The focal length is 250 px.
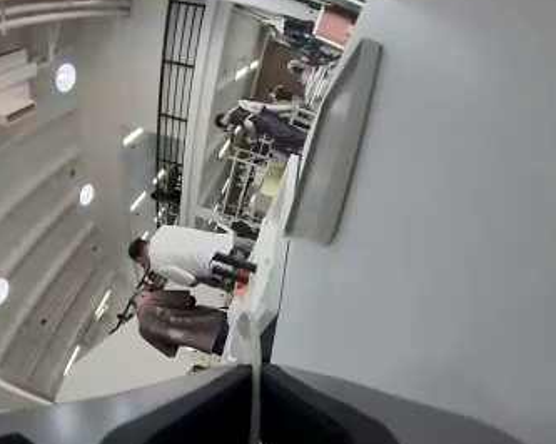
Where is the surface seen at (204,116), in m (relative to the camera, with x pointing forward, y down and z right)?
(5.124, -2.315, -1.549)

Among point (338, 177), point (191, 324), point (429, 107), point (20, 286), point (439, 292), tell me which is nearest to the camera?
point (439, 292)

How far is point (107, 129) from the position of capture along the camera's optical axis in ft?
15.905

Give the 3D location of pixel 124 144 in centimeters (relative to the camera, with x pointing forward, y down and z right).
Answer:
(508.3, -184.2, -347.5)

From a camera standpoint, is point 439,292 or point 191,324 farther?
point 191,324

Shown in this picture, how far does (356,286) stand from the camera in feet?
0.797

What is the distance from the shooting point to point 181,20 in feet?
13.370

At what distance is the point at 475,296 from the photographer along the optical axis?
115 millimetres

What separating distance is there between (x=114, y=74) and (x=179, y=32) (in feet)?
5.424

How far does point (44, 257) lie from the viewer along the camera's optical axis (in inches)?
158.15

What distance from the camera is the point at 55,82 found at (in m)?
3.429

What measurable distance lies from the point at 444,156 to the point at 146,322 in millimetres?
2002

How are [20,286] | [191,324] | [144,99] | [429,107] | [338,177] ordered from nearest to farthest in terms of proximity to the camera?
[429,107] < [338,177] < [191,324] < [20,286] < [144,99]

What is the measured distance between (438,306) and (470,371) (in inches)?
1.79

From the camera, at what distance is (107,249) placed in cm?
587.9

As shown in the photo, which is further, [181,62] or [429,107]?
[181,62]

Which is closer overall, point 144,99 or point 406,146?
point 406,146

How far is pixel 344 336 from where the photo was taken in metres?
0.228

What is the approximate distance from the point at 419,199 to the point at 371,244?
0.228 ft

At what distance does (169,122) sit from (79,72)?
231.8 cm

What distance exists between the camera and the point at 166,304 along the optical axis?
1706mm

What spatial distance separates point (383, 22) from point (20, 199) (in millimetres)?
5588

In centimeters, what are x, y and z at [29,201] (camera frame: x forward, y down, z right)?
(351.3, -49.6, -469.0)
